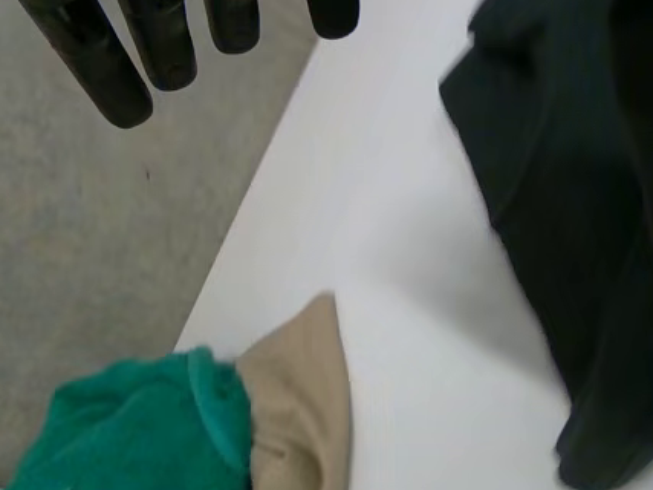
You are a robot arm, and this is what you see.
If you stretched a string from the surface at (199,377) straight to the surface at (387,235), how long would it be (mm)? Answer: The estimated distance from the surface at (387,235) to the surface at (199,377) is 151 mm.
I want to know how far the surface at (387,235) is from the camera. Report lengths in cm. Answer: Relative to the camera, the surface at (387,235) sits at a depth of 38.8 cm.
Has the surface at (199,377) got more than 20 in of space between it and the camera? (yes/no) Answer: No.
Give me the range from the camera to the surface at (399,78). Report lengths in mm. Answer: Relative to the camera, the surface at (399,78) sits at a depth of 457 mm.
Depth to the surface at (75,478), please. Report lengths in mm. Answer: The range from the camera to the surface at (75,478) is 346 mm.
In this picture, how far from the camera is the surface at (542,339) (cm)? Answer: In camera coordinates, the surface at (542,339) has a depth of 25.9 cm.
